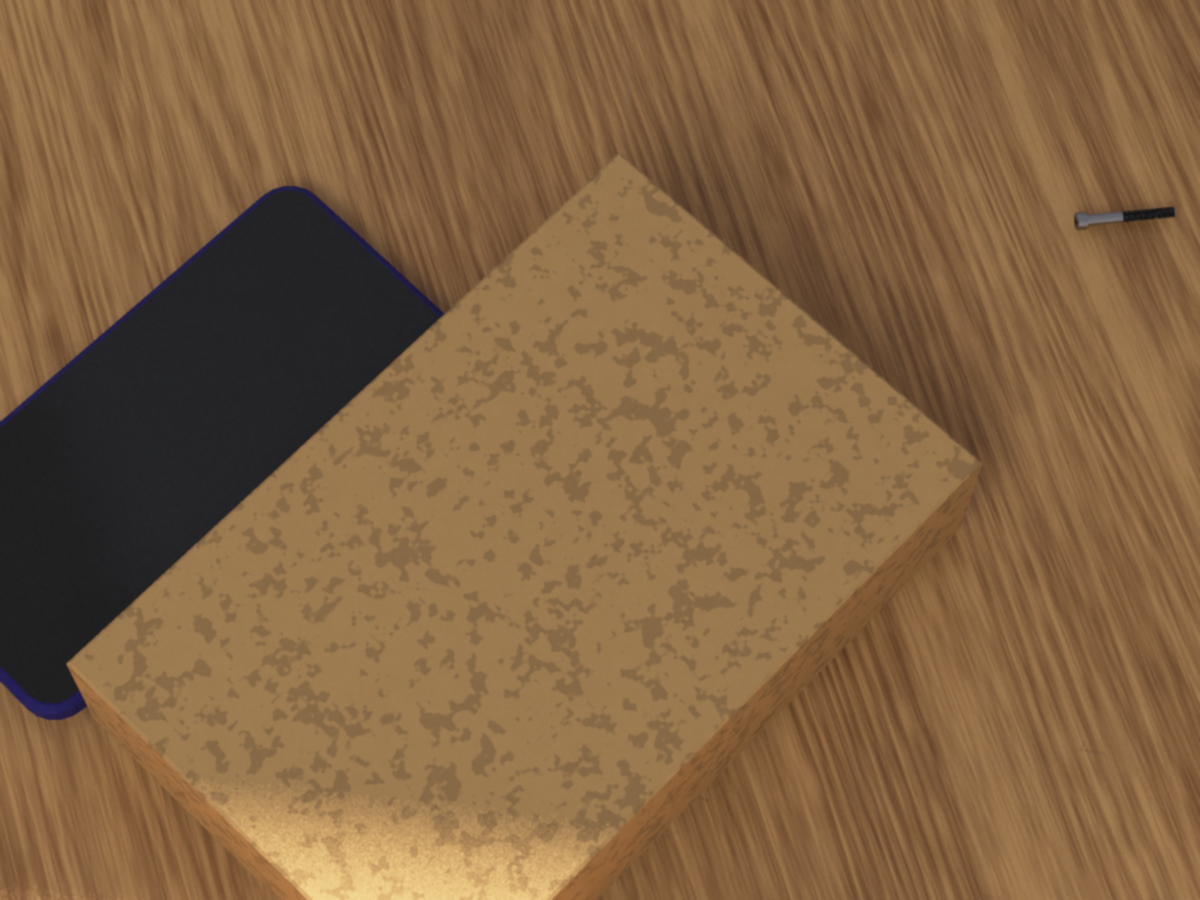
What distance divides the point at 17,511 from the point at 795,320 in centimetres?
19.4

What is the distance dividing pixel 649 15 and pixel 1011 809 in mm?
232

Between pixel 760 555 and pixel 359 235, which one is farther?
pixel 359 235

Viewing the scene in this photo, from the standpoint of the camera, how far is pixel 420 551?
69.1cm

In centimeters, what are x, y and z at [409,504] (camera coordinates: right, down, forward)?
(-4.4, 1.3, 69.6)

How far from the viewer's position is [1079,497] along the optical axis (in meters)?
0.746

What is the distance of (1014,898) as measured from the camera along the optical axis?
0.707 m

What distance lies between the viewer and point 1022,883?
0.709m

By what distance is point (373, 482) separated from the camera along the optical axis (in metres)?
0.698

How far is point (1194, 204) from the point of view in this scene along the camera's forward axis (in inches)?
30.57

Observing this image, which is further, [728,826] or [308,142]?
[308,142]

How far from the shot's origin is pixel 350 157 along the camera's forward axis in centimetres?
78.0

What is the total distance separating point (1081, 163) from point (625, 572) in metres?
0.181

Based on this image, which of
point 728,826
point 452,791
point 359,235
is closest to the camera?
point 452,791

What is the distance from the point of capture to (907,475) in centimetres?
69.9

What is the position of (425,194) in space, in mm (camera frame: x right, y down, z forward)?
(-45, -66, 776)

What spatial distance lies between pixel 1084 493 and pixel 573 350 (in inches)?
5.33
